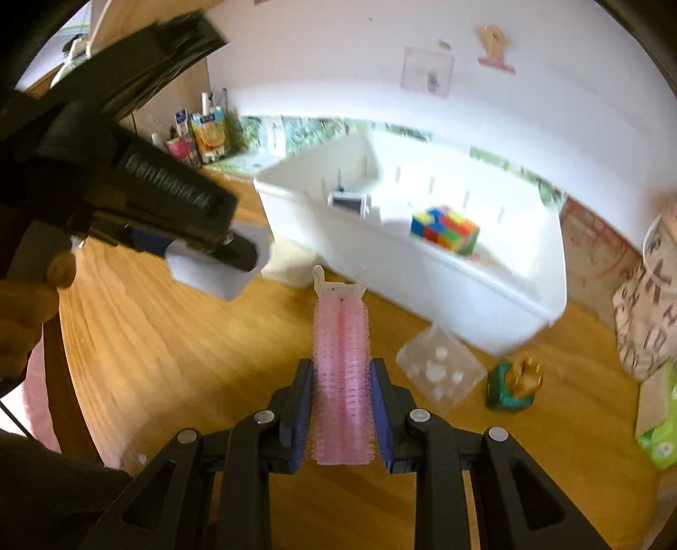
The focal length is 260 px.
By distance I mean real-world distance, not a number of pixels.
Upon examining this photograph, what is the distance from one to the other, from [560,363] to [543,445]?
0.315ft

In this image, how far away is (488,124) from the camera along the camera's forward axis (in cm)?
25.5

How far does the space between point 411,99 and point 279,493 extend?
483 millimetres

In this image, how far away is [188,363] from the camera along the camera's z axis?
21.5cm

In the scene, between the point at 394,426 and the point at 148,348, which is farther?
the point at 148,348

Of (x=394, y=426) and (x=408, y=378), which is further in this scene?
(x=408, y=378)

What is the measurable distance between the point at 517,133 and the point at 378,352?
0.336 meters

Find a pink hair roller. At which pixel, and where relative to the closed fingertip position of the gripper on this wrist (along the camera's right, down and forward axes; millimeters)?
[343,360], offset (-1, -10, -18)

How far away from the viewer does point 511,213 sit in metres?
0.317

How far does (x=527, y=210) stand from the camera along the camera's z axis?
0.298 metres

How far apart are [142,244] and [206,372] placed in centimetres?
13.0

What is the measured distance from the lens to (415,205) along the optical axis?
0.367m

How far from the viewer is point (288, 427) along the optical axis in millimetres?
72

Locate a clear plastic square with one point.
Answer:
(440, 370)

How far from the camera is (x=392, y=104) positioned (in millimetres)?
313

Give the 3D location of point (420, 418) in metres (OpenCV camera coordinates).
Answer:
(0.025, 0.038, 0.075)

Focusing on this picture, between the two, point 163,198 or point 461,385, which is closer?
point 163,198

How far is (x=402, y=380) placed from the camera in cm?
20.8

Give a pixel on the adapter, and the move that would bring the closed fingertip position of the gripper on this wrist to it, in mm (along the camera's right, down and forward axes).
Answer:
[212, 275], offset (-78, -50, 10)

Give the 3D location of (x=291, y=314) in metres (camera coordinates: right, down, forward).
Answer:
(-0.050, 0.014, 0.251)
